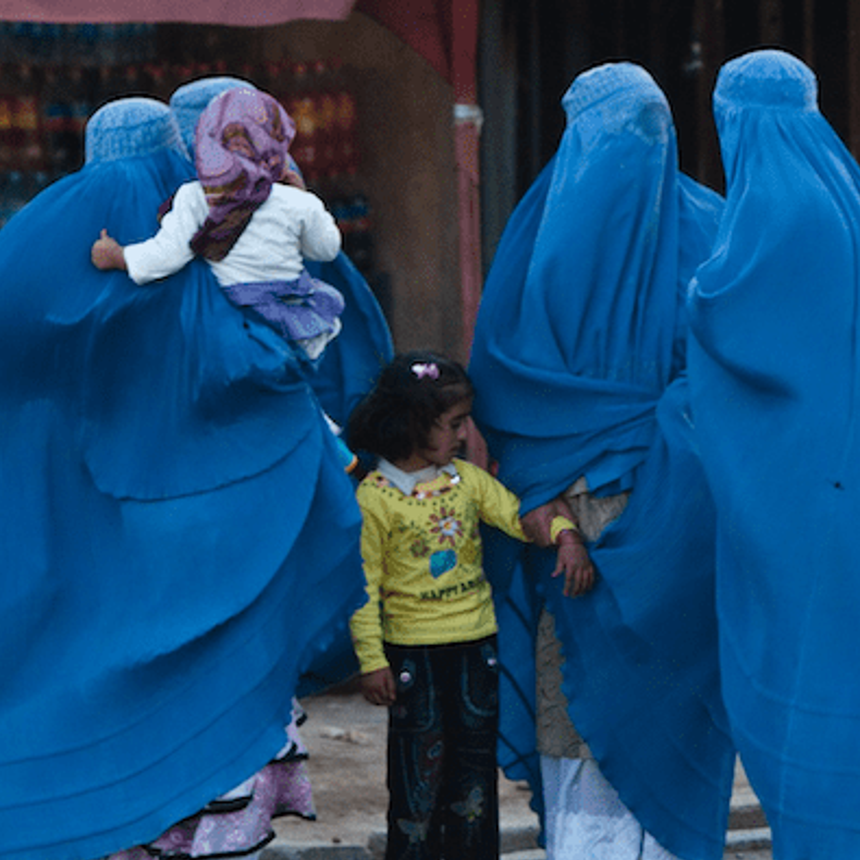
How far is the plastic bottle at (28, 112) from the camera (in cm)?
1615.6
